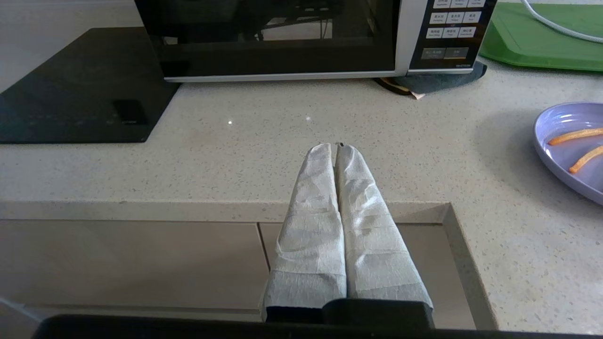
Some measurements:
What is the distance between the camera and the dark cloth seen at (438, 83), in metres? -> It's 0.494 m away.
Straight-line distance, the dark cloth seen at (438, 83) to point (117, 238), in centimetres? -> About 53.5 cm apart.
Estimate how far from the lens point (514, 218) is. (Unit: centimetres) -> Approximately 32.4 cm.
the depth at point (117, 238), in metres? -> It's 0.404 m away.
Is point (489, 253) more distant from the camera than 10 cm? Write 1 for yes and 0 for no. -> 1
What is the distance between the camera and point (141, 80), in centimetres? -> Approximately 53.4 cm.
